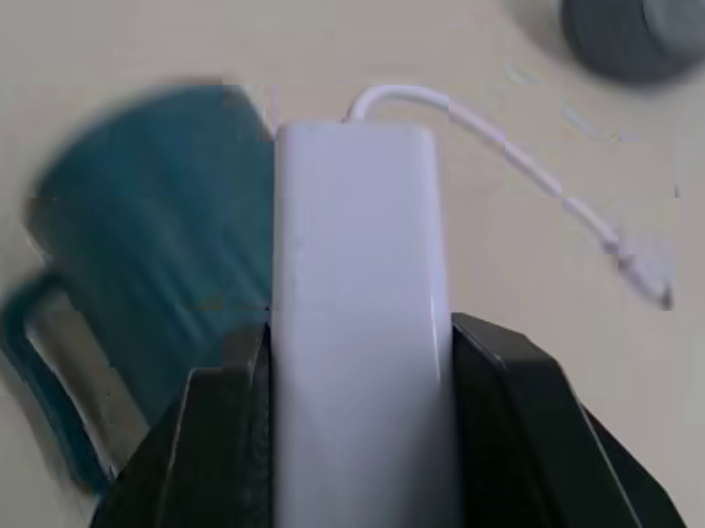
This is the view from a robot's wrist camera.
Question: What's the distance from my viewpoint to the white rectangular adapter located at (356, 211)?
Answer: 9.4 cm

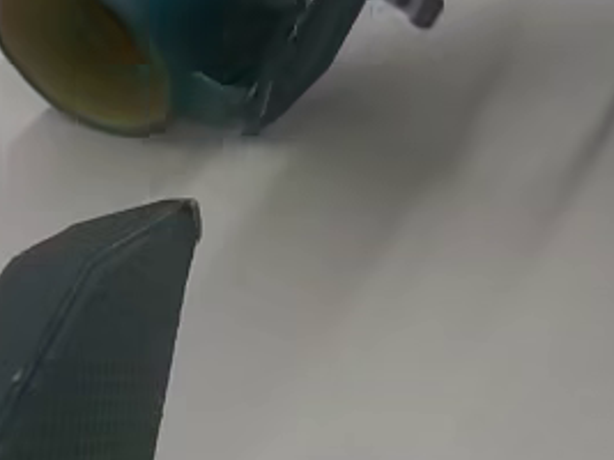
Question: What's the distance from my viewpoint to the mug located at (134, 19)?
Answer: 32.6 cm

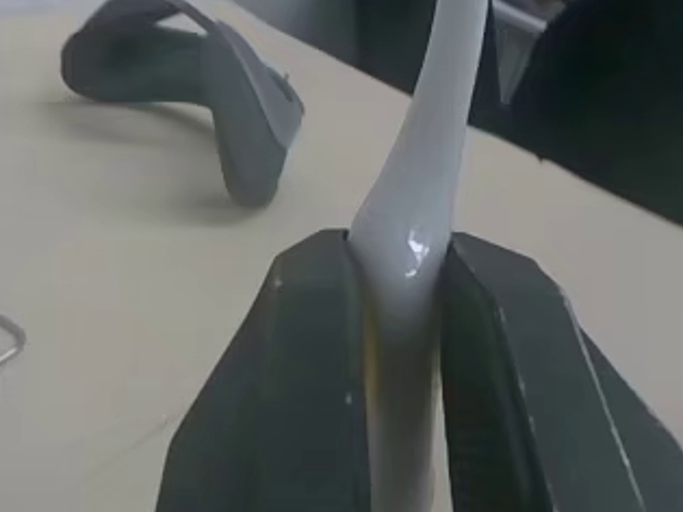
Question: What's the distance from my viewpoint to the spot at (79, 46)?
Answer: 57.1 cm

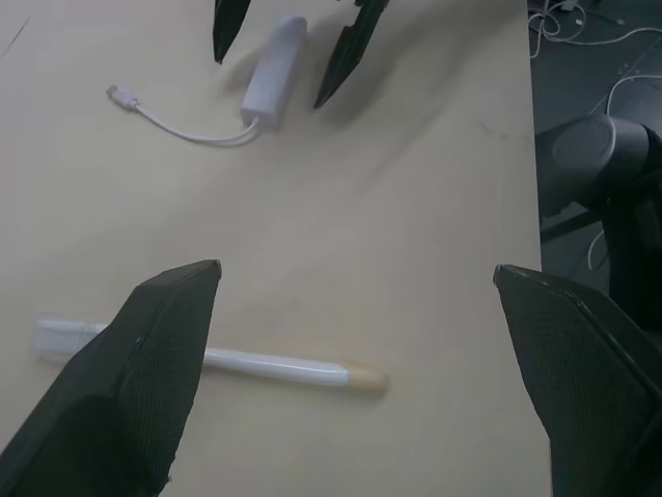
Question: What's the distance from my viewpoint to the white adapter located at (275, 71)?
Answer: 29.8 cm

